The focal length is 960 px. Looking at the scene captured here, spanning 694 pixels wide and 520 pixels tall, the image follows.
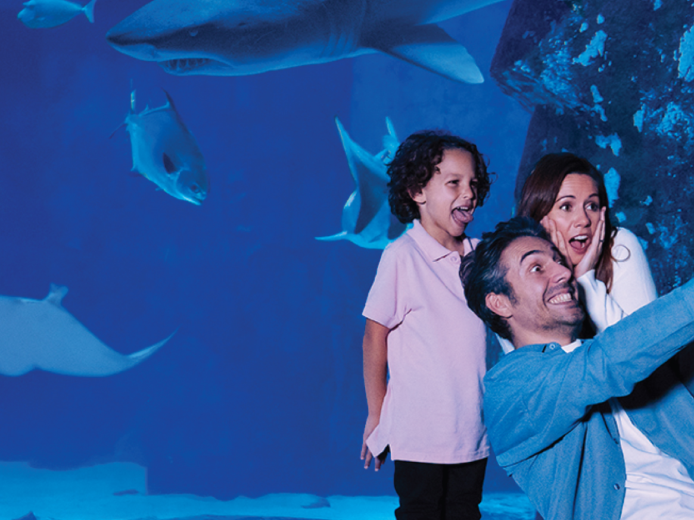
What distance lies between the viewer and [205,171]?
5.38 m

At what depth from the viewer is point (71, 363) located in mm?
8912

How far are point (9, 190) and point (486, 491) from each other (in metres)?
7.89

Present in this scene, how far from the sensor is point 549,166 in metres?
1.82

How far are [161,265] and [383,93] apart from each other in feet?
13.4

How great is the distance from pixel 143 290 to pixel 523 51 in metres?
10.8

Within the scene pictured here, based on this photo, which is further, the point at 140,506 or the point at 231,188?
the point at 231,188

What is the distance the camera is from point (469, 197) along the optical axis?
2201 millimetres

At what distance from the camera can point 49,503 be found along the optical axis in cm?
981

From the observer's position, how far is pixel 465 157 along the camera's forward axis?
2.23m

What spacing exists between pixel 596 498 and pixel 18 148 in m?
12.7

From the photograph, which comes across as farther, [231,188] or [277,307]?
[231,188]

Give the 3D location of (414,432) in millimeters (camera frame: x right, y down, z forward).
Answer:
(141, 367, 2062)

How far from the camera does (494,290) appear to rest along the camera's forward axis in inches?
55.1

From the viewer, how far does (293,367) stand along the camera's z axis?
391 inches

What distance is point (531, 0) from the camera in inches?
124

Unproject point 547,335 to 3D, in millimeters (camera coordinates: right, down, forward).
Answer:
(279, 107, 1383)

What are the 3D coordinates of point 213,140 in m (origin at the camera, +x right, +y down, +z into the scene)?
(-1.82, -1.62, 12.87)

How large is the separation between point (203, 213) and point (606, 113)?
10.0 m

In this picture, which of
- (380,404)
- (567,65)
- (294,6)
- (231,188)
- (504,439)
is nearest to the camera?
(504,439)

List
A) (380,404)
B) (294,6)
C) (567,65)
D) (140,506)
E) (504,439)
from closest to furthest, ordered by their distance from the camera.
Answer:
1. (504,439)
2. (380,404)
3. (567,65)
4. (294,6)
5. (140,506)

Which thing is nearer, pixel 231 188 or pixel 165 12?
pixel 165 12

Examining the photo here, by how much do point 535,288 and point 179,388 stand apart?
446 inches
